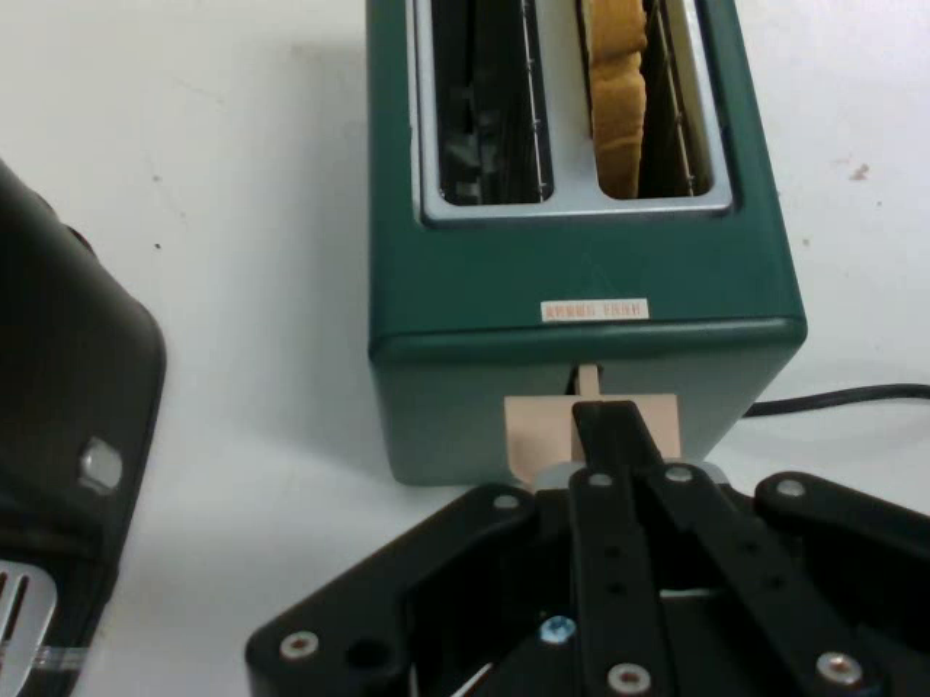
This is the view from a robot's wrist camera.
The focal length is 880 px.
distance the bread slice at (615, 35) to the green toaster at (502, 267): 70 millimetres
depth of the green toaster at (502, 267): 248 millimetres
